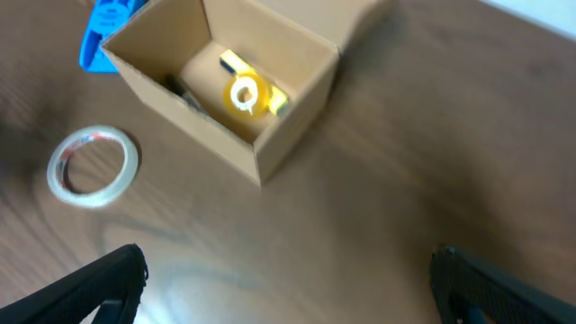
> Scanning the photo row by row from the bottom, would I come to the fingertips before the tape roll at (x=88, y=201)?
Yes
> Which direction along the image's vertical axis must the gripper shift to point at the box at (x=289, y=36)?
Up
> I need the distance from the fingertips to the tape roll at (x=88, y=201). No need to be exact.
0.31 m
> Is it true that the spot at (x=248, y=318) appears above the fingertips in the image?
No
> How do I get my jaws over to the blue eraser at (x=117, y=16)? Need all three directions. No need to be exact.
0.23 m left, 0.09 m up, 0.36 m forward
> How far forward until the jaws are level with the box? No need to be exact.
0.26 m
